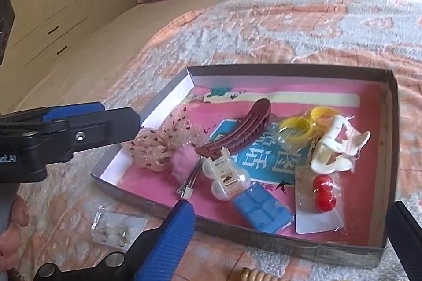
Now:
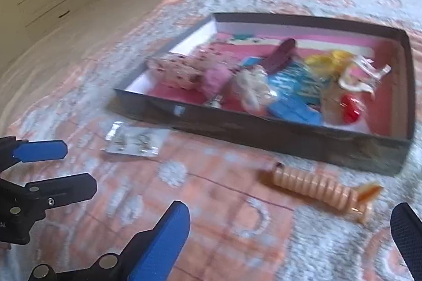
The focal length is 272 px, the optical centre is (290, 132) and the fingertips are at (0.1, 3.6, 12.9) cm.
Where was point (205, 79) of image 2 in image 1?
[174, 165]
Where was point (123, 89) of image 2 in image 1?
[100, 176]
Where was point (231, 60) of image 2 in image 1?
[201, 133]
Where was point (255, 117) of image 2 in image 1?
[218, 224]
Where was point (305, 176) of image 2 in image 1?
out of view
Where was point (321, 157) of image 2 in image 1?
[293, 253]
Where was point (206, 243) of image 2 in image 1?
out of view
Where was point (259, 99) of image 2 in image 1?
[228, 188]
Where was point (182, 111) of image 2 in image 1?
[152, 206]
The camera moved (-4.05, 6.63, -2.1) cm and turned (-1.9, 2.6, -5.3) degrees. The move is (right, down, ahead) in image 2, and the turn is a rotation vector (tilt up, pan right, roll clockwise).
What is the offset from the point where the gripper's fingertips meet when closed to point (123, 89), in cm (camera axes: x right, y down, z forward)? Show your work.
Same point in image 1: (100, 176)
Lens distortion: too large to triangulate
Depth by eye ≈ 26.4 cm
Right of the camera ≈ -19.0 cm
Down from the camera ≈ -4.9 cm
Offset = (right, down, depth) - fingertips = (-19.0, -4.9, 26.4) - (0.1, 3.6, 12.9) = (-19.1, -8.5, 13.5) cm
Between the fingers? no
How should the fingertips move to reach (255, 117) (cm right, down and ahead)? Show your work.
Same point in image 1: (218, 224)
Lens distortion: small
Corrected for the turn = (218, 224) rotated by (1.9, -2.6, 5.3) degrees = (198, 208)
Parallax in y = 208 - 117 = 91 px
Pixels from centre = 208 - 132 = 76 px
Depth = (focal length · move down - pixels from centre · move ahead) / parallax = (272 · 6.63 - 76 · (-2.1)) / 91 = (1803.36 - (-159.6)) / 91 = 1962.96 / 91 = 21.6 cm
Right of the camera = (x - centre x) · depth / focal length = (255 - 290) · 21.6 / 272 = -2.8 cm
Down from the camera = (y - centre y) · depth / focal length = (117 - 132) · 21.6 / 272 = -1.2 cm
Offset = (right, down, depth) - fingertips = (-2.8, -1.2, 21.6) - (0.1, 3.6, 12.9) = (-2.9, -4.8, 8.7) cm
Between the fingers? no
